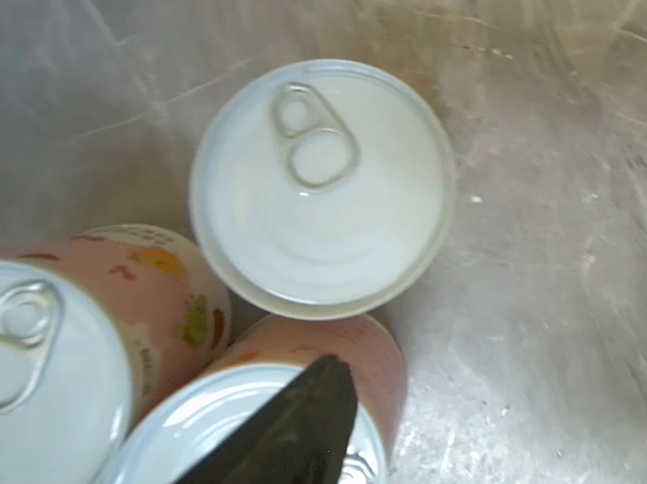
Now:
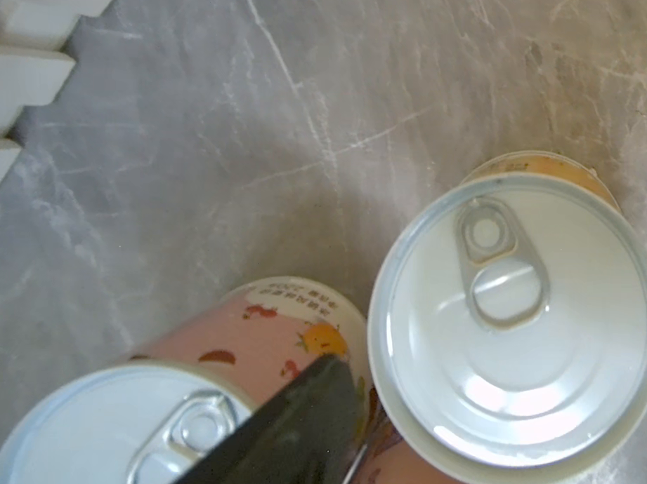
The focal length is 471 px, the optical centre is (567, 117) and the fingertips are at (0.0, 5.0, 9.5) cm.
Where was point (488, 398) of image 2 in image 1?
[309, 249]
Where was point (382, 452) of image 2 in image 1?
[232, 343]
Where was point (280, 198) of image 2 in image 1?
[107, 150]
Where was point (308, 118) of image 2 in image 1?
[133, 73]
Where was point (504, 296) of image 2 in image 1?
[317, 164]
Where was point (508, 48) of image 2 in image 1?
out of view
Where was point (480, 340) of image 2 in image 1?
[298, 202]
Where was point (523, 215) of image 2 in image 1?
[329, 96]
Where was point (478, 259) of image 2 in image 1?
[291, 135]
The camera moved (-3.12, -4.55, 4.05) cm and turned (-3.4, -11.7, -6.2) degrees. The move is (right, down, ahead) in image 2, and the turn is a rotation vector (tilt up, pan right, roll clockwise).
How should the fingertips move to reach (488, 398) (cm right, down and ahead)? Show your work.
Match in image 1: (309, 249)
Lens distortion: small
With the camera's turn undone = (309, 249) rotated by (3.4, 11.7, 6.2) degrees = (415, 189)
Disparity in y = 189 - 398 = -209 px
Pixels from centre = 189 - 117 = 72 px
Depth = (focal length · move down - pixels from centre · move ahead) / disparity = (471 · (-4.55) - 72 · 4.05) / (-209) = (-2143.05 - 291.6) / (-209) = -2434.65 / (-209) = 11.6 cm
Right of the camera ≈ -2.0 cm
Down from the camera ≈ 6.5 cm
From the fingertips = (right, down, depth) - fingertips = (-2.0, 6.5, 11.6) - (0.0, 5.0, 9.5) = (-2.0, 1.5, 2.1) cm
Between the fingers? no
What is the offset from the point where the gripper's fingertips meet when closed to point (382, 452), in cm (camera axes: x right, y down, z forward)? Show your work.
Match in image 1: (232, 343)
Lens distortion: small
With the camera's turn undone = (232, 343) rotated by (3.4, 11.7, 6.2) degrees = (348, 259)
Disparity in y = 259 - 452 = -193 px
Pixels from centre = 259 - 117 = 142 px
Depth = (focal length · move down - pixels from centre · move ahead) / disparity = (471 · (-4.55) - 142 · 4.05) / (-193) = (-2143.05 - 575.1) / (-193) = -2718.15 / (-193) = 14.1 cm
Right of the camera ≈ -5.6 cm
Down from the camera ≈ 9.4 cm
From the fingertips = (right, down, depth) - fingertips = (-5.6, 9.4, 14.1) - (0.0, 5.0, 9.5) = (-5.6, 4.4, 4.6) cm
Between the fingers? no
